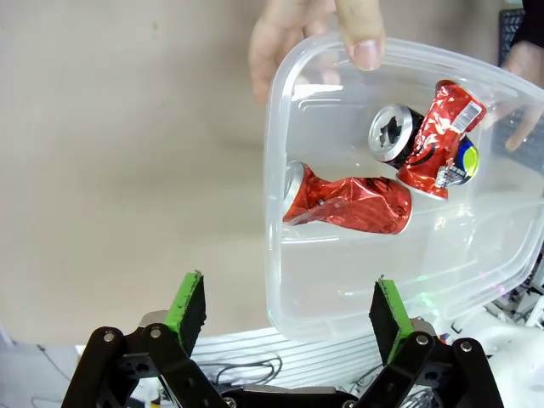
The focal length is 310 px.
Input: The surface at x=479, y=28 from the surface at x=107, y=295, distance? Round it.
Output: I'd say 0.71 meters.
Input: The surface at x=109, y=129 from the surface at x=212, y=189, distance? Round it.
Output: I'd say 0.14 meters.
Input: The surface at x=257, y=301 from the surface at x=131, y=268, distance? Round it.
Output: I'd say 0.19 meters.
